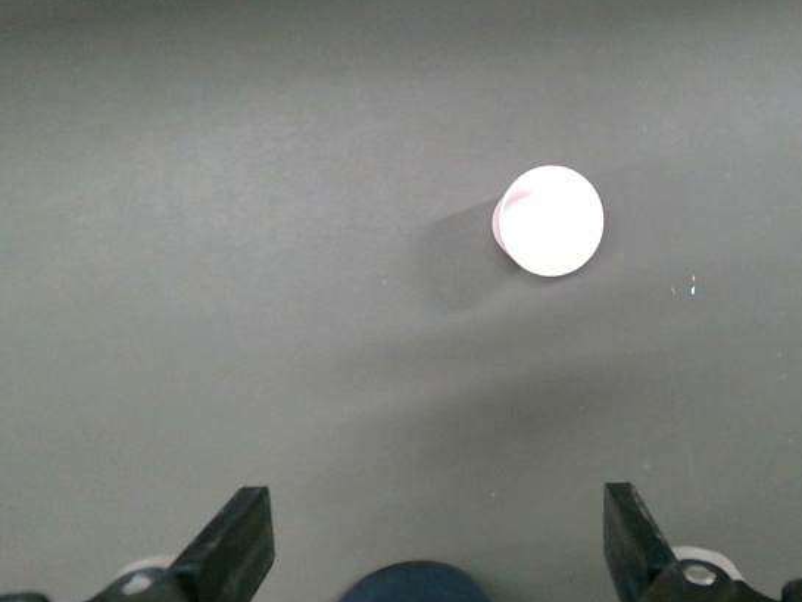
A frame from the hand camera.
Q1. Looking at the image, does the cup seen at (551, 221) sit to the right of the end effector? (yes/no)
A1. Yes

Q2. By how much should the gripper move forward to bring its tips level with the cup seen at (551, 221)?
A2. 0.25m

